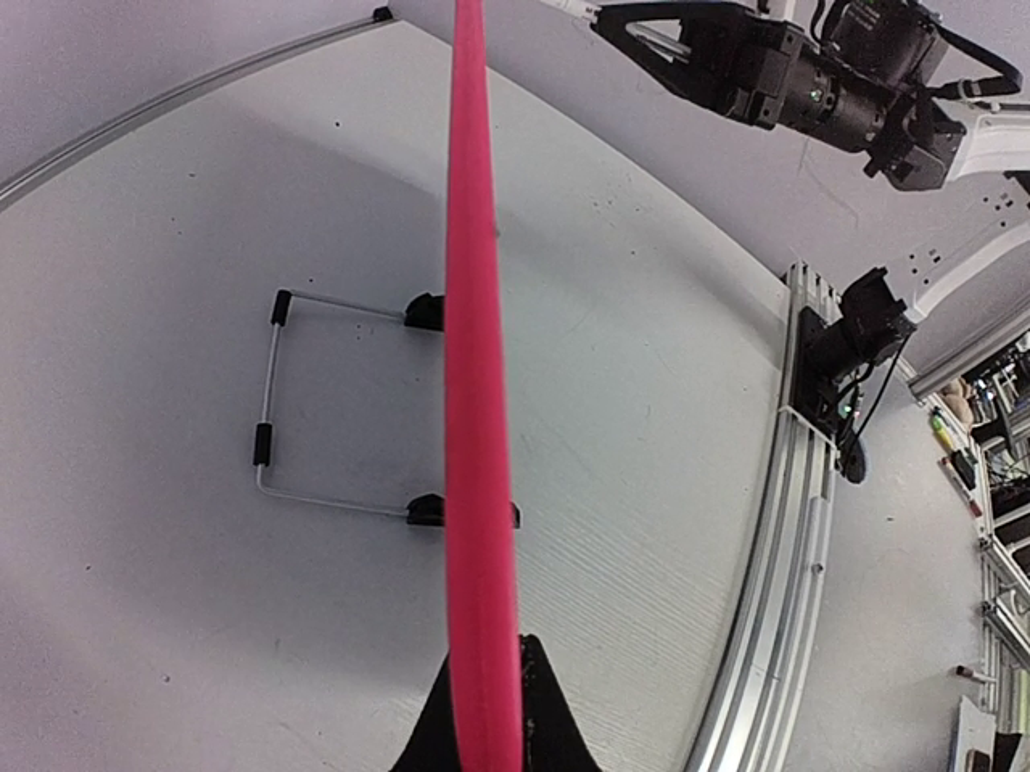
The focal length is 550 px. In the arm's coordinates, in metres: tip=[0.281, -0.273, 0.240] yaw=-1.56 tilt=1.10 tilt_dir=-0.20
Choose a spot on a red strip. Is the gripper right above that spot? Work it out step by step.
Red strip: at (480, 539)
Going straight down, the gripper lands at: (347, 684)
Offset right in the picture: about -0.022 m, ignoring height (the point only appears right of the landing spot because of the viewpoint)
Offset up in the picture: about 0.006 m
Picture right, in the arm's axes = (cos(yaw), sin(yaw)) = (cos(-1.56), sin(-1.56)) = (0.011, -1.000)
Picture up, in the arm's axes = (-sin(yaw), cos(yaw)) = (1.000, 0.011)
Move = offset right * picture right + offset up * picture up = -0.022 * (0.011, -1.000) + 0.006 * (1.000, 0.011) = (0.006, 0.022) m
Goal = tip + move = (0.281, -0.273) + (0.006, 0.022) = (0.287, -0.251) m
Length of the move = sqrt(0.006^2 + 0.022^2) = 0.023 m
Lined up (within 0.02 m)? 0.023 >= 0.02, so no
